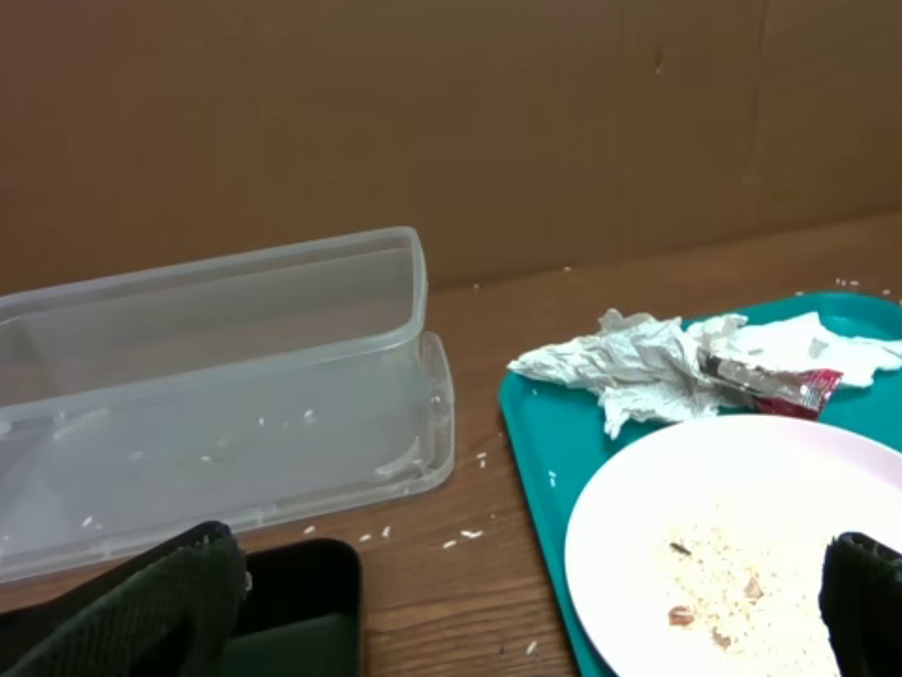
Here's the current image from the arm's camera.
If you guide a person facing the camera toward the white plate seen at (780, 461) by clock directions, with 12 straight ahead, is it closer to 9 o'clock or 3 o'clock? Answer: 9 o'clock
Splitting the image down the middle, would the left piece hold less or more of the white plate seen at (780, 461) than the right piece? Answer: less
